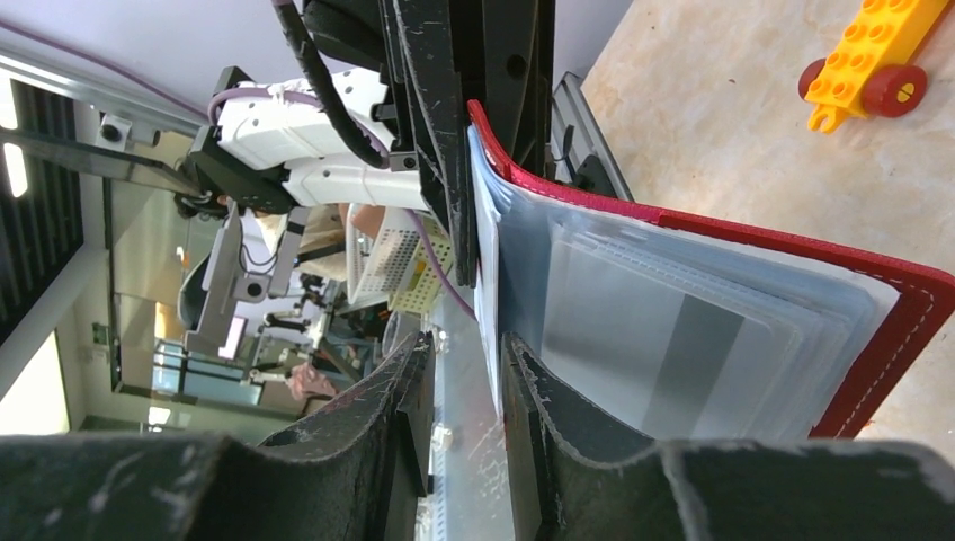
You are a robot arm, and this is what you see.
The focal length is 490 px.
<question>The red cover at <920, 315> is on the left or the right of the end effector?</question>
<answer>right</answer>
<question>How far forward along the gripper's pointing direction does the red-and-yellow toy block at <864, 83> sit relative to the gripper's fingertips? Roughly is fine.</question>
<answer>~17 cm</answer>
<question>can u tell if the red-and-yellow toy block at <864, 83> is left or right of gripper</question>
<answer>right</answer>
